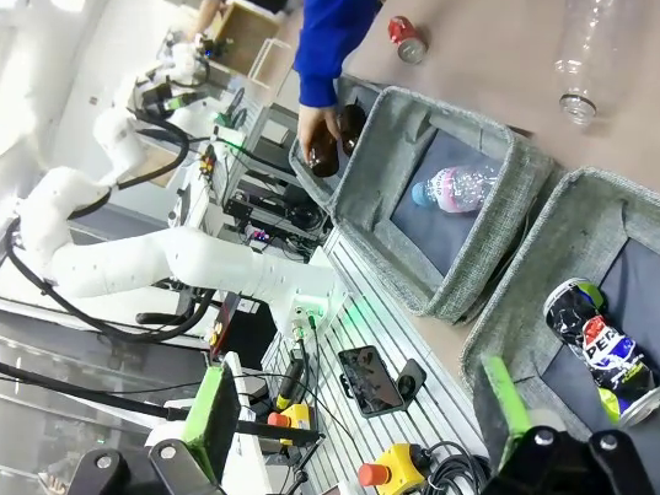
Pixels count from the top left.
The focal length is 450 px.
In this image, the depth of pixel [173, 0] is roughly 4.32 m.
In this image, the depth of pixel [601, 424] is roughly 0.32 m.
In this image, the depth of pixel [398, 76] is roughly 0.82 m.
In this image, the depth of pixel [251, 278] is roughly 1.00 m.
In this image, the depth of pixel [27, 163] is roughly 3.86 m.
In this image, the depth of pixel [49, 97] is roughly 3.84 m.
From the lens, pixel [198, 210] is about 2.57 m away.
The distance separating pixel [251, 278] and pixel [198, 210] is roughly 1.71 m.
